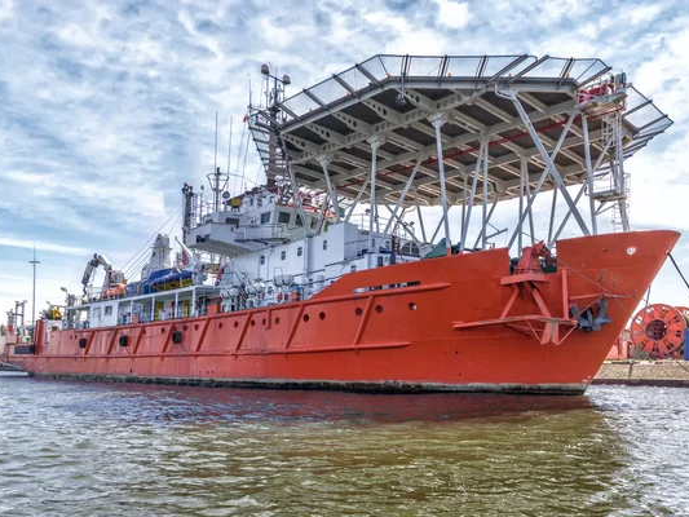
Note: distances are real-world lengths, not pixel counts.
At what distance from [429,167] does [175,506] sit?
2227 cm

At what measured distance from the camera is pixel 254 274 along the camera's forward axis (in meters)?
26.1

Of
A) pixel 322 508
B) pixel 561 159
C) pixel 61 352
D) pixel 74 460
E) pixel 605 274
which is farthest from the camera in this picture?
pixel 61 352

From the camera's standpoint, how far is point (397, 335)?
17.1 metres

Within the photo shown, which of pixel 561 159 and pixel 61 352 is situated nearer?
pixel 561 159

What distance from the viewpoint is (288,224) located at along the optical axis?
27.0m

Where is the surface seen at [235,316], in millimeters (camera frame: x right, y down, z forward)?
(-4261, 2256, 22943)

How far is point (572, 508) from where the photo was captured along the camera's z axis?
234 inches

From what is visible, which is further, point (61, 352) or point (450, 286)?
point (61, 352)

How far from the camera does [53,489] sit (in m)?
6.90

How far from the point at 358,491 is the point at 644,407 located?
12.0 meters

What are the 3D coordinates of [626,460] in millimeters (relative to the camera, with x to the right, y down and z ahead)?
(3944, 2832, 8243)

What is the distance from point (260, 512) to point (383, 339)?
11774 mm

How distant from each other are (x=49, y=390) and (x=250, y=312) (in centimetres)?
904

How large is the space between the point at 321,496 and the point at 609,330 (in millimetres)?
11324

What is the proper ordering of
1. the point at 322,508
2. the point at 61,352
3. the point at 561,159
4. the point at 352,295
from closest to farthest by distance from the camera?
the point at 322,508
the point at 352,295
the point at 561,159
the point at 61,352

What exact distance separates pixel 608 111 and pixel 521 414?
10787mm

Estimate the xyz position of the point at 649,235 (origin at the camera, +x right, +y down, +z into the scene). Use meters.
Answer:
(7.54, -0.56, 14.56)

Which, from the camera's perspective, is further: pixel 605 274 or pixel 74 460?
pixel 605 274

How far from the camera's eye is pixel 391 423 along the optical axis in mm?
11400

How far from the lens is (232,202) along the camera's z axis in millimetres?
28946

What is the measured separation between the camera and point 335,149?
2404cm

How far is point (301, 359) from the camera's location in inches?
774
